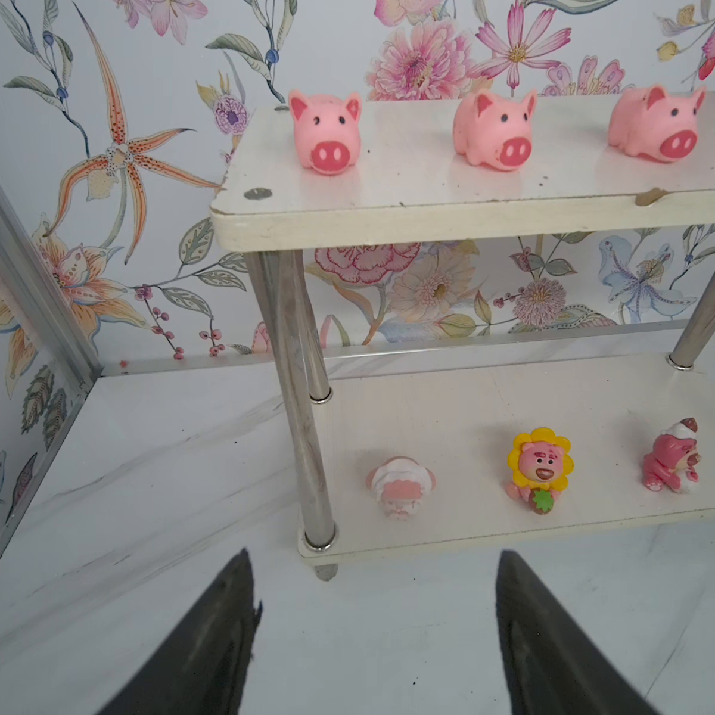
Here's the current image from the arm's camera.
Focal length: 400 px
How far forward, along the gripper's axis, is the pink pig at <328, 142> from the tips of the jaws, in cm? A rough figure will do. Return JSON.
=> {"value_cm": 13}
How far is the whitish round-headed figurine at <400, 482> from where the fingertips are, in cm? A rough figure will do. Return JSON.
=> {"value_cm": 24}
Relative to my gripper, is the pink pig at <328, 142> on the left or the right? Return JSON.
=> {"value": "left"}
